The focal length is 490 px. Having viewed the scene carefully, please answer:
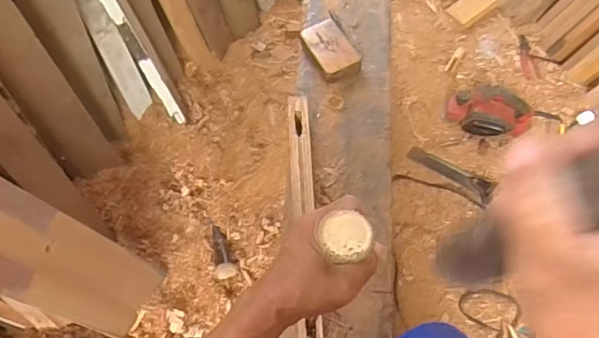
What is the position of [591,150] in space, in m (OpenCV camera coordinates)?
(0.120, -0.008, 0.199)

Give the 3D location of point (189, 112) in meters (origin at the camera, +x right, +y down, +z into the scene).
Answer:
(-0.314, -0.160, 1.382)

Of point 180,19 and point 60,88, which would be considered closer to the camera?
point 60,88

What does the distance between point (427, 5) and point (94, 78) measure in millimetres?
1174

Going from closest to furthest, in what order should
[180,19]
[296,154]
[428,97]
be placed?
[296,154] < [180,19] < [428,97]

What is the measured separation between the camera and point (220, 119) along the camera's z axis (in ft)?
4.579

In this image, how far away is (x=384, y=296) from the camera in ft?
2.386

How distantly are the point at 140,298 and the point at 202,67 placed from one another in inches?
29.81

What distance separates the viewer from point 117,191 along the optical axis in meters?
1.174

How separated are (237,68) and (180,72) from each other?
0.189 metres

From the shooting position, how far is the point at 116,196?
3.831 ft

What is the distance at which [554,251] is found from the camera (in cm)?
20.5

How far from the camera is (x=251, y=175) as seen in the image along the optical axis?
1.258m

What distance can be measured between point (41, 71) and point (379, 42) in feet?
2.284

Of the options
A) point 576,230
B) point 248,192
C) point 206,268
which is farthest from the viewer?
point 248,192

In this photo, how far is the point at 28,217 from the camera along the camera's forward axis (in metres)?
0.805

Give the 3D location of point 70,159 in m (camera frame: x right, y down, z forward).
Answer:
(-0.522, -0.022, 1.108)

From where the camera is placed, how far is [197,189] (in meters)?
1.255

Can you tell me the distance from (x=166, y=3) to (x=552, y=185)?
4.392 ft

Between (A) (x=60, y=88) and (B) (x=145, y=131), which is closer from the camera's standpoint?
(A) (x=60, y=88)

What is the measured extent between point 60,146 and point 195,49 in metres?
0.538

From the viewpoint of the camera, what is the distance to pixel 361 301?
0.722 meters

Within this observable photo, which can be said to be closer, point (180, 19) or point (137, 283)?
point (137, 283)
